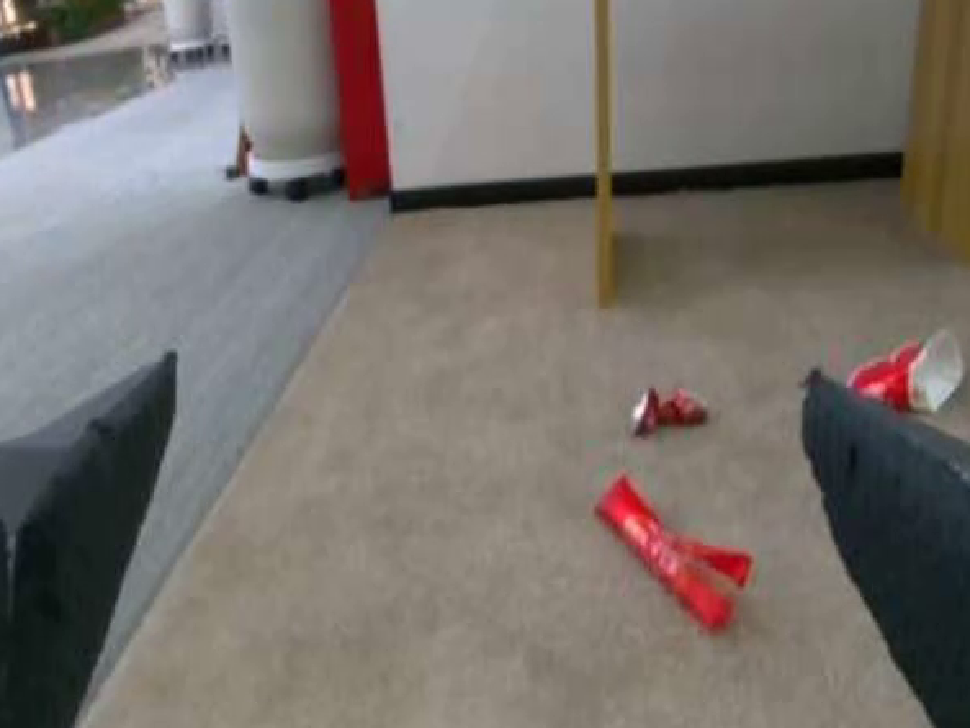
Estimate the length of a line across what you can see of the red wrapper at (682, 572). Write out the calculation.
Physical size ≈ 20.3 cm
Opposite edges: (609, 491), (727, 623)
Apparent size = sqrt((727 - 609)^2 + (623 - 491)^2) = 177 px
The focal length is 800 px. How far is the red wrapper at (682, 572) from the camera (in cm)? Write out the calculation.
Distance from the camera = focal length * physical size / apparent size = 800 * 20.3 / 177 = 91.8 cm
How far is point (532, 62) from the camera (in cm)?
196.1
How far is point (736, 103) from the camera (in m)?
1.905
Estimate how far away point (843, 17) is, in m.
1.810
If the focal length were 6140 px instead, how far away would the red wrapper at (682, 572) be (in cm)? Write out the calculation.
Distance from the camera = focal length * physical size / apparent size = 6140 * 20.3 / 177 = 704.2 cm
